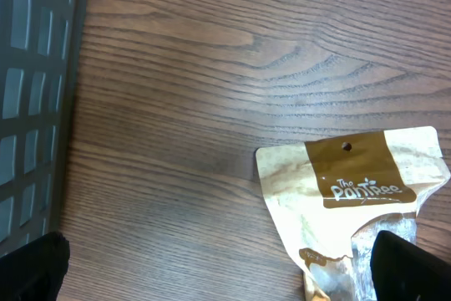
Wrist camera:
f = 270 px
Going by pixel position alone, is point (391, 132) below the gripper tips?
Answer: No.
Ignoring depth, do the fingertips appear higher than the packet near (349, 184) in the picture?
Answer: No.
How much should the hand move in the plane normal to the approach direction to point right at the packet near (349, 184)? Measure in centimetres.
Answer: Move the gripper 10.7 cm to the right and 4.5 cm down.
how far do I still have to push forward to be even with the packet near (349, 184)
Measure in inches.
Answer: Approx. 4.3 in.
